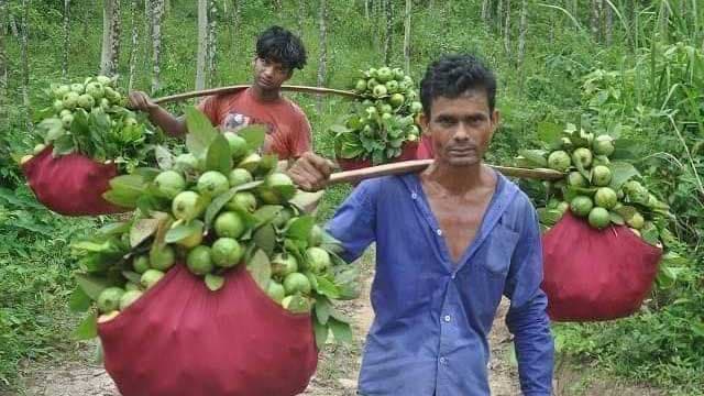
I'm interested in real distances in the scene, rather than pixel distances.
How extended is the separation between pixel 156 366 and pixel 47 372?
327 centimetres

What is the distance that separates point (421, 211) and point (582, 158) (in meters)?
0.95

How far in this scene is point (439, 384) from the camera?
2.19 metres

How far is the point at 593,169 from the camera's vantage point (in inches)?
117

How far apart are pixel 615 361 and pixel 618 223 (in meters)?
1.99

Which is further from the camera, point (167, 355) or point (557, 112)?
point (557, 112)

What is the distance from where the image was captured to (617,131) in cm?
316

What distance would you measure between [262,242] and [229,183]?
0.15 m

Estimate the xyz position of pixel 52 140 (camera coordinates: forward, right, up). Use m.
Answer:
(4.50, -1.48, 0.29)

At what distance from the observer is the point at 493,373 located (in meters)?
5.22

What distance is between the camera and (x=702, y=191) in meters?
4.60

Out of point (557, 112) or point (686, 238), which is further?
point (557, 112)

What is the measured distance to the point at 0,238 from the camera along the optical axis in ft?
20.1

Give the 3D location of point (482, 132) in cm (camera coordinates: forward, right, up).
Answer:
(224, 32, 16)

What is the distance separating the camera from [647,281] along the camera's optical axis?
3025mm

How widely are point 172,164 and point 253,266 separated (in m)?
0.35

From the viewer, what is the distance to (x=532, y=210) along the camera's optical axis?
7.85 feet

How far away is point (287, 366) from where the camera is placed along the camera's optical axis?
1.87 meters

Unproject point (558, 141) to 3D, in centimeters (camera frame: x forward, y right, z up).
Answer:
(309, 70, 19)

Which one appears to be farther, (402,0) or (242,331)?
(402,0)

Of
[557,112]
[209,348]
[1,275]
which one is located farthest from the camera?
[557,112]

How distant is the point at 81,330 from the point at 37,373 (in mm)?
2977

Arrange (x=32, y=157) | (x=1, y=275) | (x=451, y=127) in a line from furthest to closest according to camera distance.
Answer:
(x=1, y=275)
(x=32, y=157)
(x=451, y=127)
